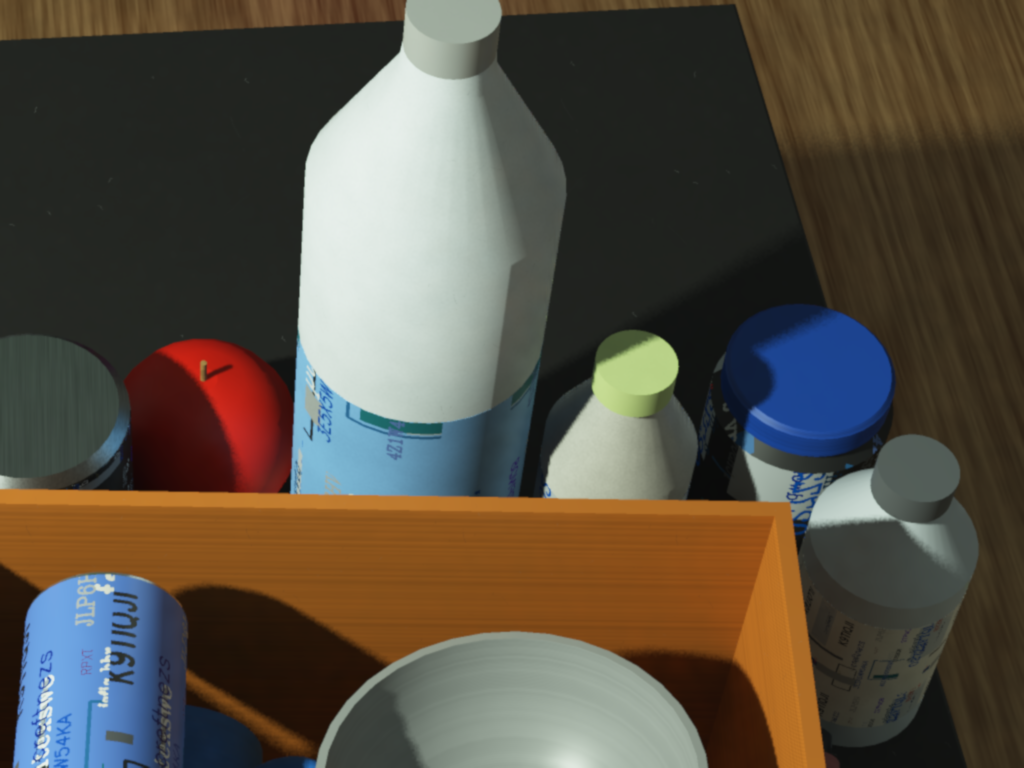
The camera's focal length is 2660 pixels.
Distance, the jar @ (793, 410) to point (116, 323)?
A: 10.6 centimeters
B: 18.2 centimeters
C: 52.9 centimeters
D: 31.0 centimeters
D
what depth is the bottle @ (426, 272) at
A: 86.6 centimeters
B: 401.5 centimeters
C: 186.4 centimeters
A
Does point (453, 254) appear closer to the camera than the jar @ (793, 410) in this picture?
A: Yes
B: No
A
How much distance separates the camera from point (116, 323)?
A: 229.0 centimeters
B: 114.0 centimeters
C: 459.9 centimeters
B
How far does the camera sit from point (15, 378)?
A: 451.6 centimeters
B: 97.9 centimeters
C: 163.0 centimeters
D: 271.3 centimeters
B
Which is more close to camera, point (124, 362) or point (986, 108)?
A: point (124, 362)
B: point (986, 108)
A
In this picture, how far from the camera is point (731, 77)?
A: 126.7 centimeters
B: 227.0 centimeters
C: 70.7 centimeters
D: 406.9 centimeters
A
